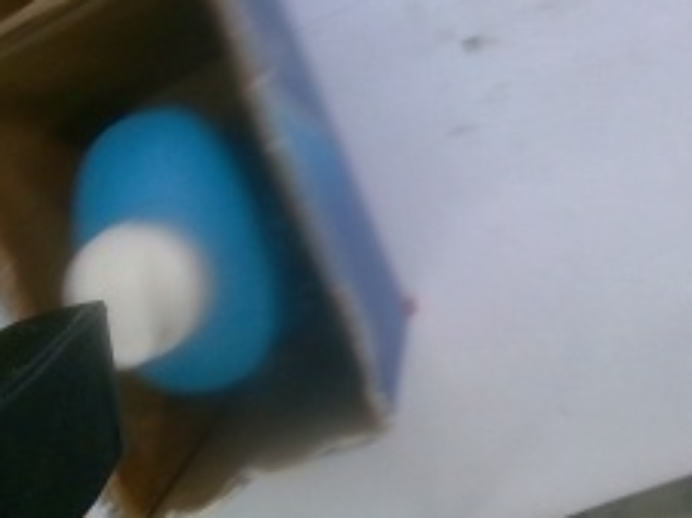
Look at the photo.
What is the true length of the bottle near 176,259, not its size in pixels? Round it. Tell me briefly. About 8 cm, I think.
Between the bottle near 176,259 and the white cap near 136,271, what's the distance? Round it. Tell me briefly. Roughly 1 cm.
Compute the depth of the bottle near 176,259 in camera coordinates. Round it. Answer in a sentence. The bottle near 176,259 sits about 16 cm away.
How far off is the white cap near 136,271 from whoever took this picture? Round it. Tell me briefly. Maybe 15 cm.
